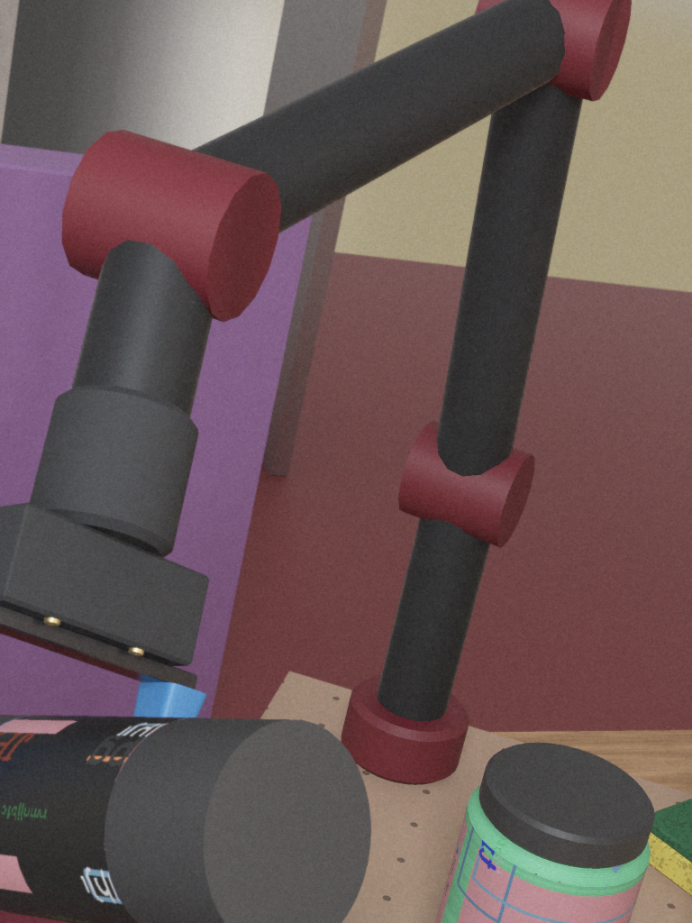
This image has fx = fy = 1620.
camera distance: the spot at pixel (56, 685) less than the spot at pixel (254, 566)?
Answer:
yes
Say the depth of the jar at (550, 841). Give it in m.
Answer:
0.65 m
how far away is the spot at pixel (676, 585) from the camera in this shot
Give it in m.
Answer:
3.47 m
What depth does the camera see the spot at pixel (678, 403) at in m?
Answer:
4.71 m
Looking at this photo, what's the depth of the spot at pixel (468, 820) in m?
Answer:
0.68 m
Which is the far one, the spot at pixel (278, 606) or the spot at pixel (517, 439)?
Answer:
the spot at pixel (517, 439)
